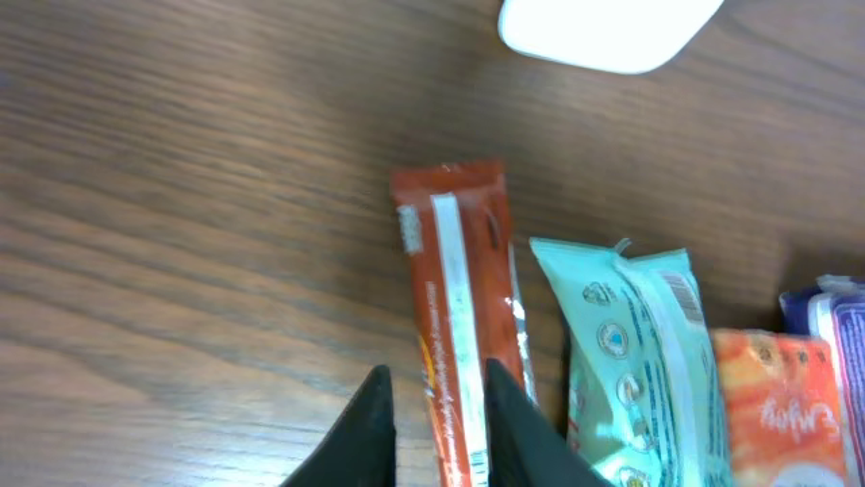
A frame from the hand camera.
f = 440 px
**Question:** If this photo were cropped to just its left half, would most of the orange snack packet at pixel (776, 372) survive the crop?
**Answer:** no

**Question:** Should someone who says the pale green packet at pixel (646, 421) appears left of the gripper in the wrist camera view be corrected?
**Answer:** yes

**Question:** From which side should air be blown at the barcode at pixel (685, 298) to move it toward the photo's middle, right or left?
**Answer:** right

**Question:** If the barcode were knocked straight sideways toward the closer of the photo's left and right edges, which edge would it head for, right or left?
**Answer:** right

**Question:** Treating the image as a 2D array with row 0 at the bottom, is the barcode in a lower-numbered row than the orange snack packet at pixel (776, 372)?
**Answer:** no

**Question:** Does moving the orange snack packet at pixel (776, 372) to the image centre require decreasing its x-coordinate?
**Answer:** yes

